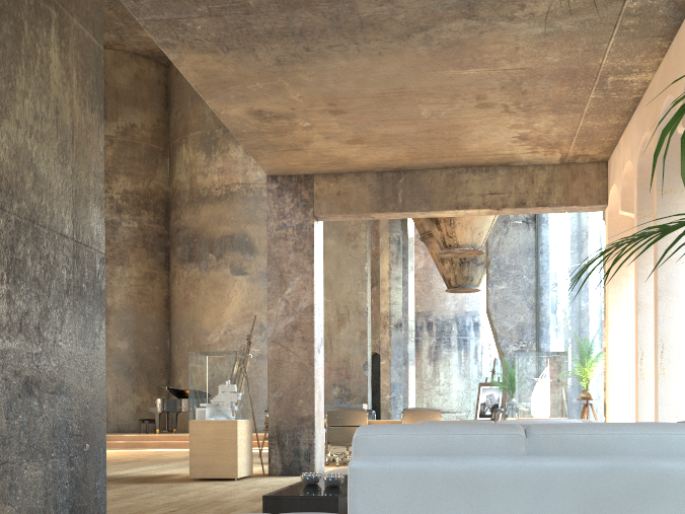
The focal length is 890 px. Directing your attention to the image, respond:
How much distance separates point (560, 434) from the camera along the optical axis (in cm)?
256

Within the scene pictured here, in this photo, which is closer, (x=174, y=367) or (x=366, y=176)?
(x=366, y=176)

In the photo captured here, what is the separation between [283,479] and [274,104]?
434cm

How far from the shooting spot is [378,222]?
84.7 feet

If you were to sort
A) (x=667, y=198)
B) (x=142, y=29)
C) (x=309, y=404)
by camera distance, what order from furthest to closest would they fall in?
(x=142, y=29), (x=309, y=404), (x=667, y=198)

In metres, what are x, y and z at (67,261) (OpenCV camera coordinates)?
(-1.35, 0.03, 4.47)

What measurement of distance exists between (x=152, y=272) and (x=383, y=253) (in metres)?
11.5

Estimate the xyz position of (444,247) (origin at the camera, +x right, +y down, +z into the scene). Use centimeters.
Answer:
(180, -14, 1596)

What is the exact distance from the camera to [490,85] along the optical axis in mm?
8774

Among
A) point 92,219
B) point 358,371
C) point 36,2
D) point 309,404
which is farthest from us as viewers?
point 358,371

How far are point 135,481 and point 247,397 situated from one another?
971 inches

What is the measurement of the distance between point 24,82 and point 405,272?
51.2 feet

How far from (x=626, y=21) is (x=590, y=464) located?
18.9 feet

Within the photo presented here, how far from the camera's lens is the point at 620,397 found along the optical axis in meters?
10.7

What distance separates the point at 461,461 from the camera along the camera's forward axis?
97.9 inches

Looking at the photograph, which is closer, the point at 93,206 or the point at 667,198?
the point at 93,206

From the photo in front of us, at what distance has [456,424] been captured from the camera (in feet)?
8.77

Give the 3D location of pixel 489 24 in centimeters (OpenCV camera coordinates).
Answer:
(117, -181, 750)

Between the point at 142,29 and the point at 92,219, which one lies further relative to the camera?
the point at 142,29

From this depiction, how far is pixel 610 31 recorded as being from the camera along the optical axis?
25.0ft

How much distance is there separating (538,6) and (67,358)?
4.64 metres

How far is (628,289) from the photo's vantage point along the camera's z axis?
36.0 feet

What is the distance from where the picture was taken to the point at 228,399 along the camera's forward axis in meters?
24.2
